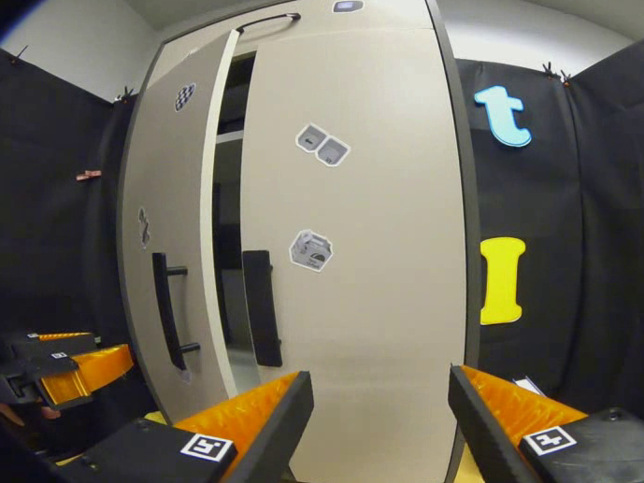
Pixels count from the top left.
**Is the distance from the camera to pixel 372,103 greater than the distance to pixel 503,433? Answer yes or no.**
Yes.

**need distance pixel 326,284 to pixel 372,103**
232mm.

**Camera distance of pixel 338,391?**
309mm.

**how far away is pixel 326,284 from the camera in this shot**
306mm.

